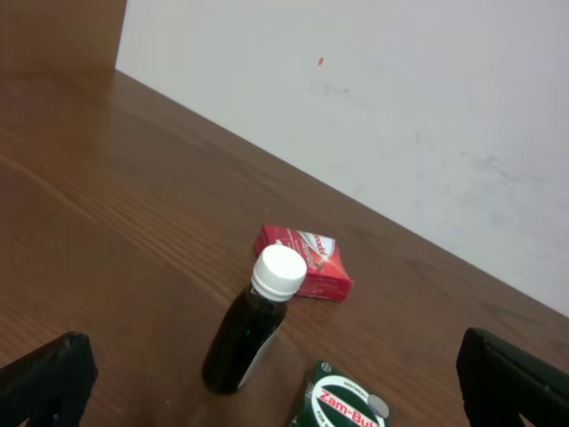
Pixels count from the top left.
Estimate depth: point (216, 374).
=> 257 mm.
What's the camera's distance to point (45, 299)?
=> 268 mm.
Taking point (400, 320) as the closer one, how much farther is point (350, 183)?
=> 215 mm.
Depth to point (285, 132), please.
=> 642 mm.
